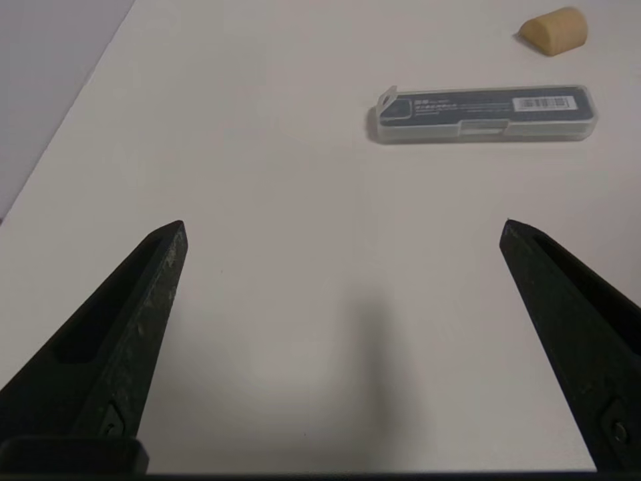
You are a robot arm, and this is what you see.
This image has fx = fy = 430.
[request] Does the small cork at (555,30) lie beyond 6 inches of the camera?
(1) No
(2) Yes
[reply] (2)
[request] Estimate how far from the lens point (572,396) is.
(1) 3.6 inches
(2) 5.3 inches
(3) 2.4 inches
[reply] (1)
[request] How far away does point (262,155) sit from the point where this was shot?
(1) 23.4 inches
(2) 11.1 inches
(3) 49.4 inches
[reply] (2)
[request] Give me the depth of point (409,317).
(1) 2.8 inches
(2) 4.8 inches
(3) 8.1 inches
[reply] (3)
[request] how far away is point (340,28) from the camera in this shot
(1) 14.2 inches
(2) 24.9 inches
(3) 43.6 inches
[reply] (1)
